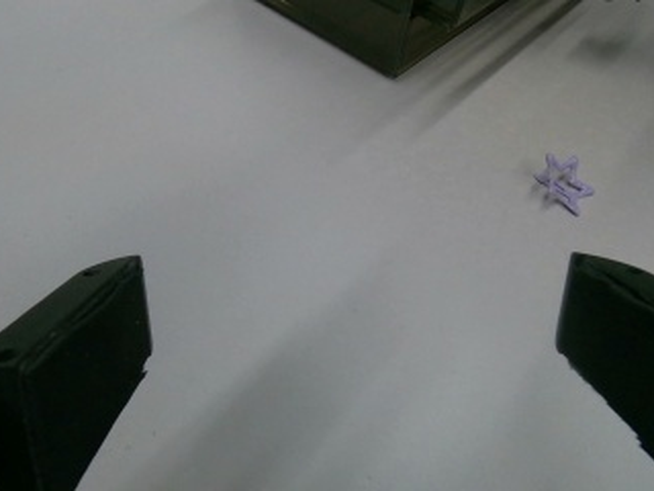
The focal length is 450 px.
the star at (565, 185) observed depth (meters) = 0.21
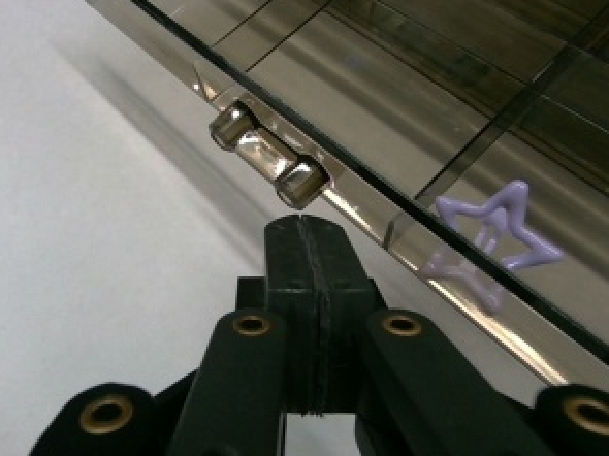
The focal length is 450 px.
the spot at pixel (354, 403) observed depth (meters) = 0.08
